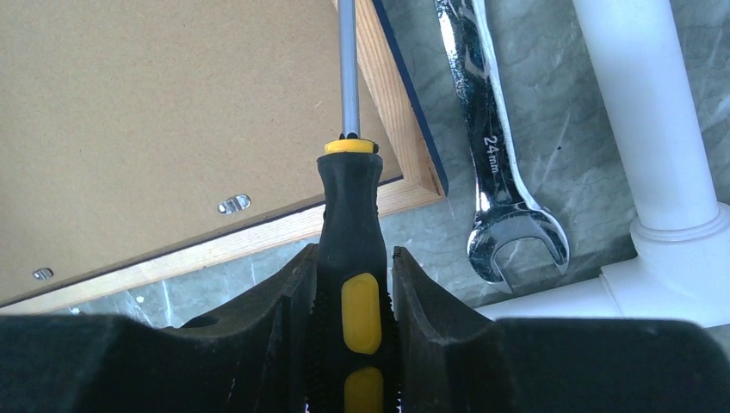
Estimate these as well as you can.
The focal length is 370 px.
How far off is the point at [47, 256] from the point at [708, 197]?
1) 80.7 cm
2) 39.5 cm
2
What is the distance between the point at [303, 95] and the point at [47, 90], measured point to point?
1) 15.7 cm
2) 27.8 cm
1
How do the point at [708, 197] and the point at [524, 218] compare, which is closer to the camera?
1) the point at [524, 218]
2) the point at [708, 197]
2
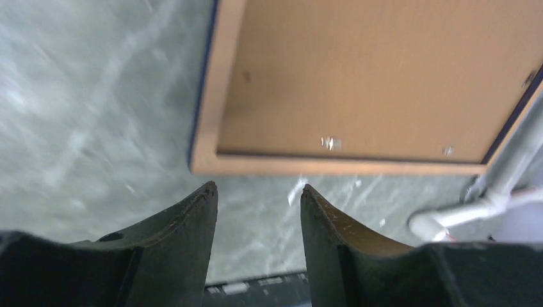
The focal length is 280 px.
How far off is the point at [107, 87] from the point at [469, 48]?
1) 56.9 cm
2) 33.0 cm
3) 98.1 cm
2
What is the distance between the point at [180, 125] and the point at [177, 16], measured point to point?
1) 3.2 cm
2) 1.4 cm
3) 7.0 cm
3
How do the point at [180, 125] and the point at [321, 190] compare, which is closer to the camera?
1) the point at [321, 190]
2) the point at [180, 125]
2
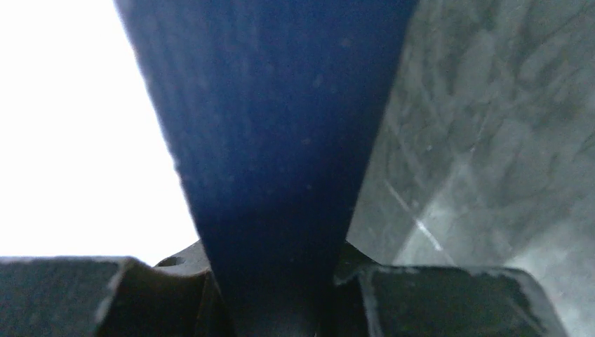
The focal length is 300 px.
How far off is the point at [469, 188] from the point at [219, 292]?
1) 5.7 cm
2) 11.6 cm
2
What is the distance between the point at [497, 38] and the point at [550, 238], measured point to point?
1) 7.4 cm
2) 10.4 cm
1
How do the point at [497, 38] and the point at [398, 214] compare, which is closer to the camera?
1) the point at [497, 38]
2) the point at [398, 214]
1
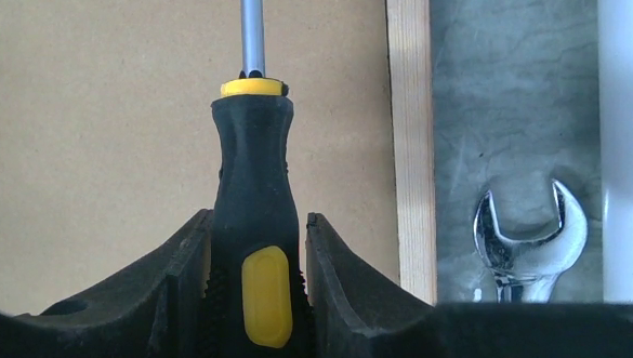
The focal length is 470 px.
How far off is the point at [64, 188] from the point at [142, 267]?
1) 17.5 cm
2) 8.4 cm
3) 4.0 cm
1
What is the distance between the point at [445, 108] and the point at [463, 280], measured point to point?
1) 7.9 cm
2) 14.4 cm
1
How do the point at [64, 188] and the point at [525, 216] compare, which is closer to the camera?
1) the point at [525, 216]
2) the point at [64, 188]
1
